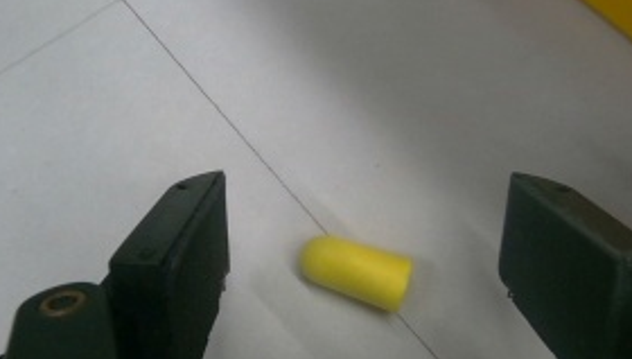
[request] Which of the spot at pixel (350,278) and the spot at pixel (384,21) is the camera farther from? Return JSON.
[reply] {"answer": "spot at pixel (384,21)"}
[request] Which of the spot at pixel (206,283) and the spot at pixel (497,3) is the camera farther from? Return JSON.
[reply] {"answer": "spot at pixel (497,3)"}
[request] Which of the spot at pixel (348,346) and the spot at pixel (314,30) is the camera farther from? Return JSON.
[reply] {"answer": "spot at pixel (314,30)"}
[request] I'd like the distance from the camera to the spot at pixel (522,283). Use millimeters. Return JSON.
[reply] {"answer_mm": 90}
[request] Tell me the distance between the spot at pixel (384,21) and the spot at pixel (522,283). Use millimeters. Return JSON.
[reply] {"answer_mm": 85}
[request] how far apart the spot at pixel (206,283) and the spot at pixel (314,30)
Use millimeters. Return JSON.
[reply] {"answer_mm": 87}
